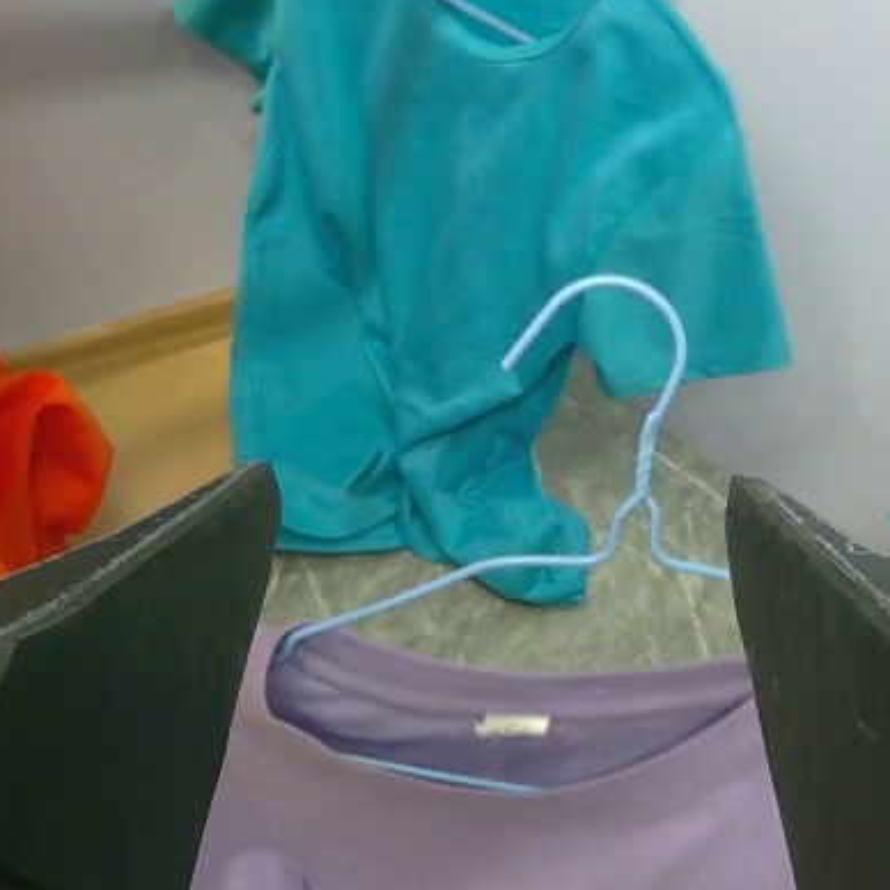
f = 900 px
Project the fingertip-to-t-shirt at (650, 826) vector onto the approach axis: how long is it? ~0.015m
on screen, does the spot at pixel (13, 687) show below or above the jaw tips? Below
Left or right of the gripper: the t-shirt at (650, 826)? Right
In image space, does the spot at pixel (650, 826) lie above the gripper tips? No
